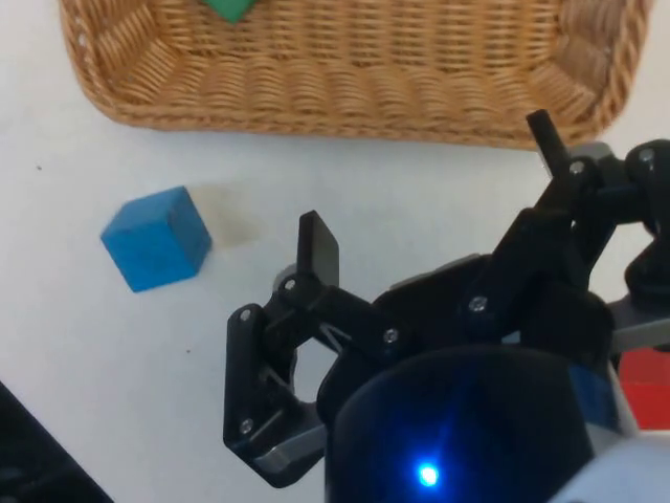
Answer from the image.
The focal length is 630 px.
right or left: where does the woven wicker basket at (x=443, y=70) have to go to get to the blue block at (x=157, y=240)? left
Quick check: is the blue block at (x=157, y=240) less than 5 centimeters wide? Reply YES or NO. NO
Down or up: in the picture, where is the woven wicker basket at (x=443, y=70) compared with the blue block at (x=157, y=240)? up
